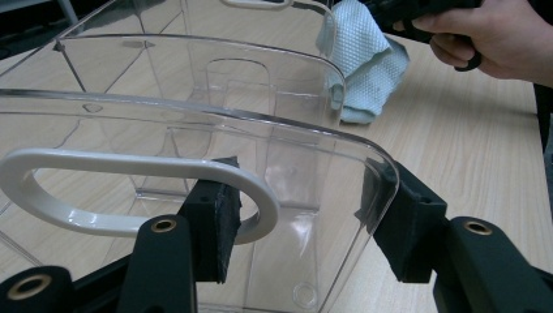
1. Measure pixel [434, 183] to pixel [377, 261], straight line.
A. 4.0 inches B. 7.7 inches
A.
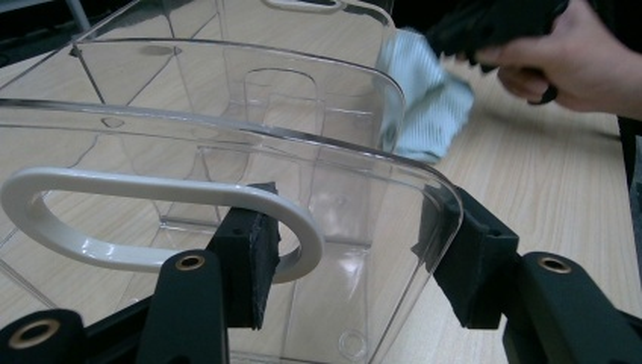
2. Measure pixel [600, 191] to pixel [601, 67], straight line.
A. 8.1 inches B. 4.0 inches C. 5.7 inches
B.
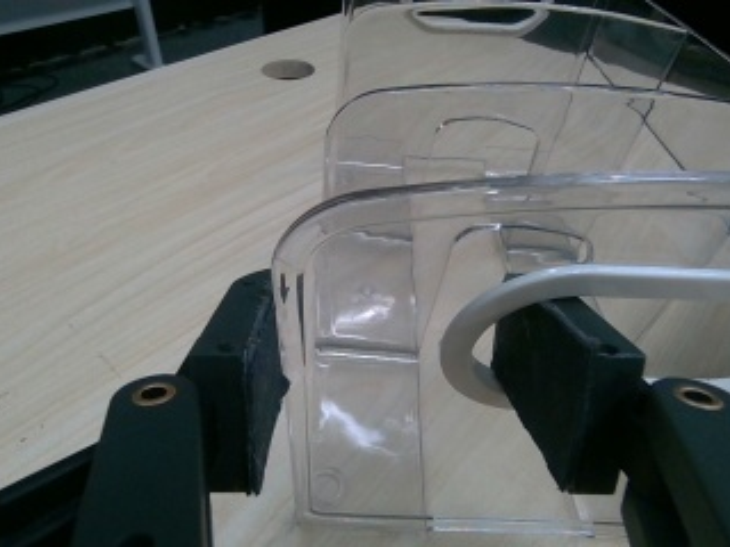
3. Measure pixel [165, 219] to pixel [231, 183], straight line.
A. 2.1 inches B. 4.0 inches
A.
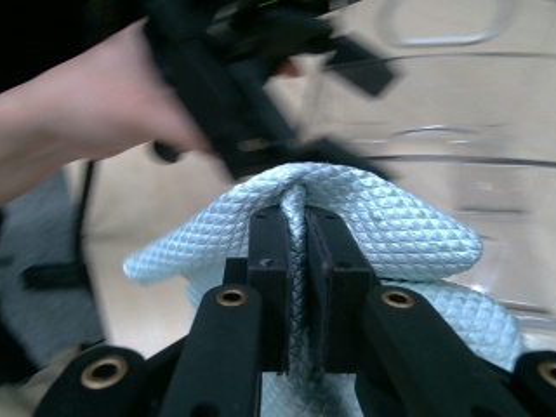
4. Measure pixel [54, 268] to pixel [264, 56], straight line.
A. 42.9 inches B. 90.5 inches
A.
